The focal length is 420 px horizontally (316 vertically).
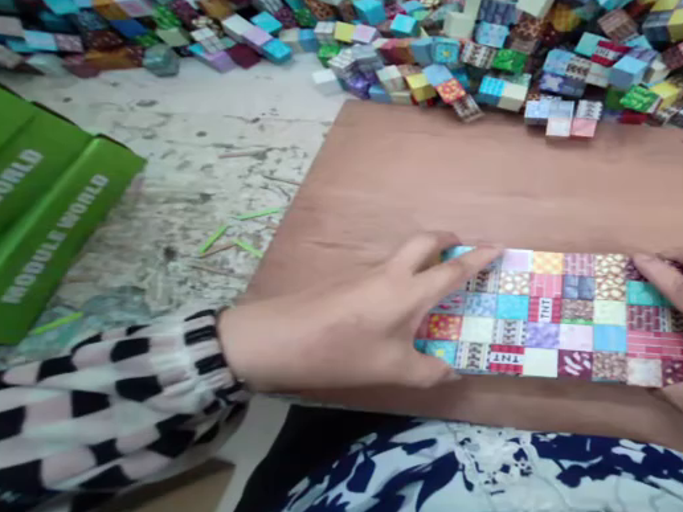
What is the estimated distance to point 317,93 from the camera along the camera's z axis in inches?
17.30

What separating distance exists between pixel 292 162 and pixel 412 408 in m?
0.289

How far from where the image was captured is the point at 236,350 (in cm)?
21.0

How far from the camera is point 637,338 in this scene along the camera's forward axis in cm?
21.7

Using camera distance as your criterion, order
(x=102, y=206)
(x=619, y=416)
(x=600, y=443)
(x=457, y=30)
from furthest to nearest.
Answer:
1. (x=102, y=206)
2. (x=457, y=30)
3. (x=619, y=416)
4. (x=600, y=443)

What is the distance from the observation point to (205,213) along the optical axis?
417 millimetres

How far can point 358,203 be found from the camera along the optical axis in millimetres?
367

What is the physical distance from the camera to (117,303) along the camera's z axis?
40.8cm

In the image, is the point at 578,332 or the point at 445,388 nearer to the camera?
the point at 578,332

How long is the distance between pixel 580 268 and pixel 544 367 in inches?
3.28

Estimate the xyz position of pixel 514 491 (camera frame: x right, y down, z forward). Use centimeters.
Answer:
(8.0, 14.6, 19.5)

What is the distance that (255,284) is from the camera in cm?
36.6

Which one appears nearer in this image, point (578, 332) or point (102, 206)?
point (578, 332)

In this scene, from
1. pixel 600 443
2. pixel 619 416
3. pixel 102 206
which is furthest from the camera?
pixel 102 206

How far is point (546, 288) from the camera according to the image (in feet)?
0.805

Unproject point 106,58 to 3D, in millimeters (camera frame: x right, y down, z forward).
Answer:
(-228, -273, 518)

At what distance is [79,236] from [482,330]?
1.153 feet

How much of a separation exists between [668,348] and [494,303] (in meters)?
0.109

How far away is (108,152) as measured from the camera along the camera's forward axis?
0.427 metres

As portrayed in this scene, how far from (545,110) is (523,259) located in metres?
0.183

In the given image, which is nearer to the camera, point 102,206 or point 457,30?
point 457,30

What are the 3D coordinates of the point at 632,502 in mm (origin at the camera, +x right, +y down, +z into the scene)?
(133, 154, 177)

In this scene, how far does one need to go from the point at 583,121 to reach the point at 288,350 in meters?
0.309
